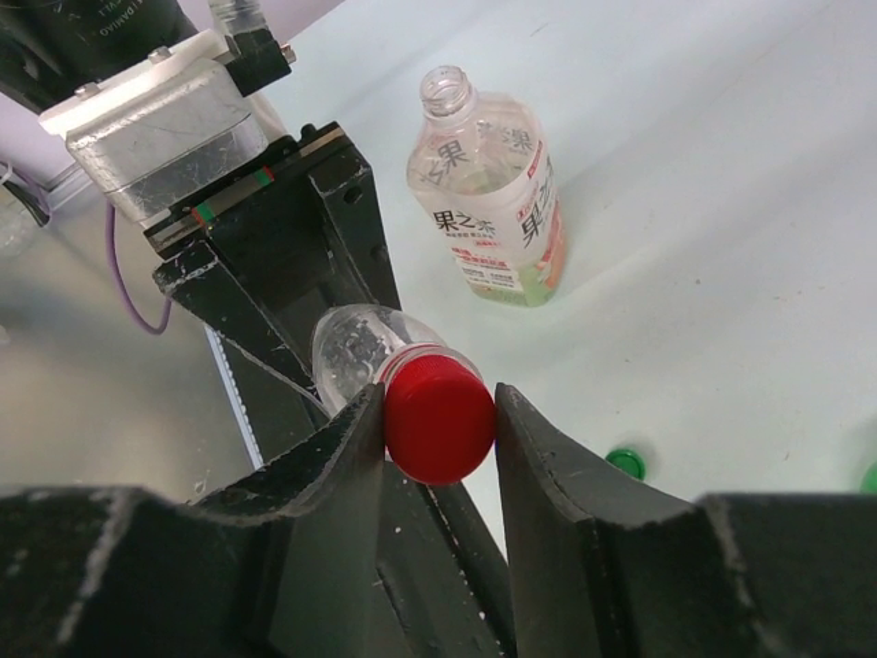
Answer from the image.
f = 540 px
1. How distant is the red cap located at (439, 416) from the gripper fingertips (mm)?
14
